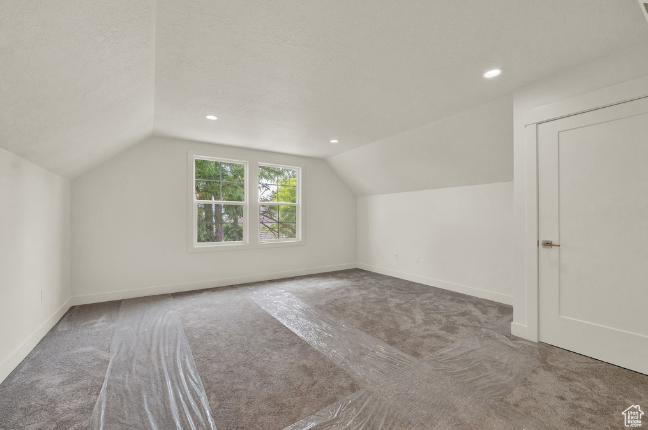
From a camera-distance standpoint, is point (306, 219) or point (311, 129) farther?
point (306, 219)

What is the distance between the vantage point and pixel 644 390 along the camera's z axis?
1.86 metres

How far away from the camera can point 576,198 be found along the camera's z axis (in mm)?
2429

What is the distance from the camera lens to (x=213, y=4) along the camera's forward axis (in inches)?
62.2

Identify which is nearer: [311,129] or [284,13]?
[284,13]

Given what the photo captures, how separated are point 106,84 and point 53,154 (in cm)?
117

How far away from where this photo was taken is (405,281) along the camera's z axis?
5.05 m

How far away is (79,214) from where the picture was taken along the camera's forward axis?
374cm

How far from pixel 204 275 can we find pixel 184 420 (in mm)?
3241

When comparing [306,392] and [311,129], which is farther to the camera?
[311,129]

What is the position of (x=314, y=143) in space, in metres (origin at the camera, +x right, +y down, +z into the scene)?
(-0.16, -1.20, 4.68)

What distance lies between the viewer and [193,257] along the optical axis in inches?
178

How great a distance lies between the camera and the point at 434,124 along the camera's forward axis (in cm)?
369

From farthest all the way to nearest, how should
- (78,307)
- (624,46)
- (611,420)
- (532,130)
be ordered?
(78,307) → (532,130) → (624,46) → (611,420)

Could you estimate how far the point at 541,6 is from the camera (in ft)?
5.50

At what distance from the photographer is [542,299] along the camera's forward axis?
2603 mm

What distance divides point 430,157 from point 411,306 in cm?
221

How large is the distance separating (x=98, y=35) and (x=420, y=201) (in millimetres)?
4636

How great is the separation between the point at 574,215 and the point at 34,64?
3.87 metres

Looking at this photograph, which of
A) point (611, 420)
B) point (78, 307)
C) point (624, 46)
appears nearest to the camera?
point (611, 420)

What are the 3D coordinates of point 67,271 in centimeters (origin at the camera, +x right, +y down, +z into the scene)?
(-326, 72, 351)

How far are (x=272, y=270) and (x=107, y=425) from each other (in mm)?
3716

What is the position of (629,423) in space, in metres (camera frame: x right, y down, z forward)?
(1.72, 1.17, 1.56)
